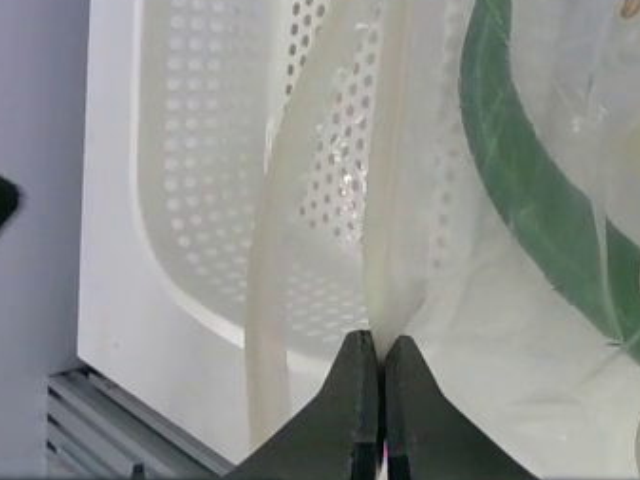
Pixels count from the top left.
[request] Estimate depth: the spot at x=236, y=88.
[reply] About 18.3 inches from the camera.
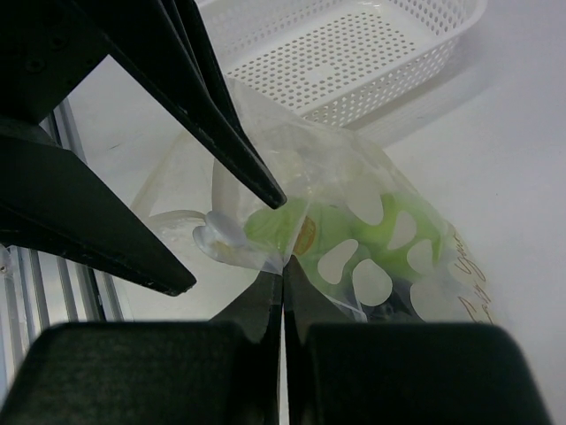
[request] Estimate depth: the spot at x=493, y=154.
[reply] About 15.0 inches from the camera.
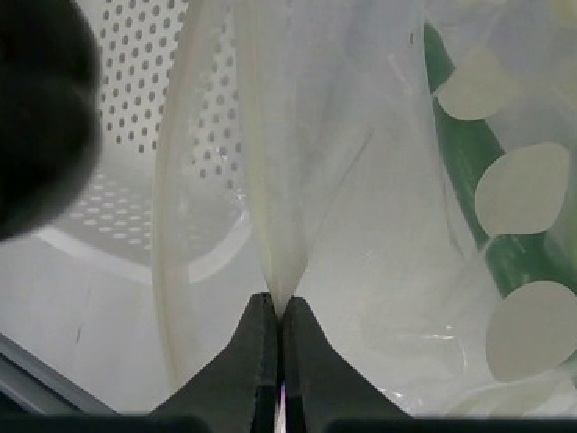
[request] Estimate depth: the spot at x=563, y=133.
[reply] About 11.3 inches from the camera.
